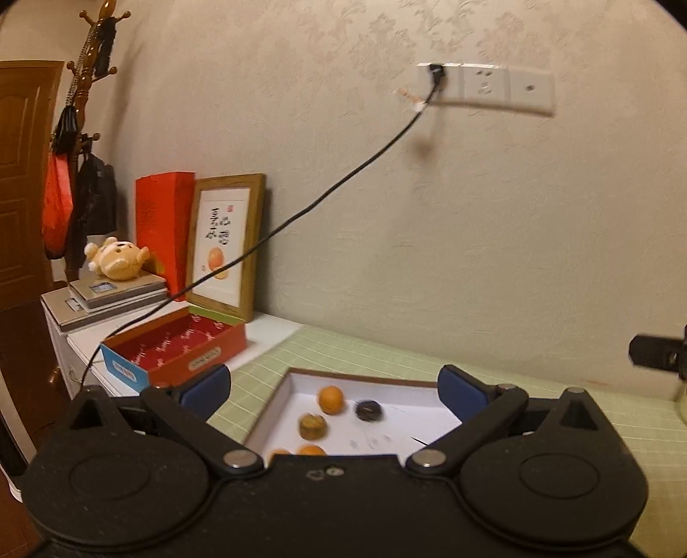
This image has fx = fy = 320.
If the picture were mirrored vertically, on which side of the plush toy would the orange-green fruit at (330,398) show up, left or right? right
Of the two sideways gaps around the plush toy, is the gap to the left border the smaller one? yes
Answer true or false: the orange-green fruit at (330,398) would be the longer one if set beside the plush toy. false
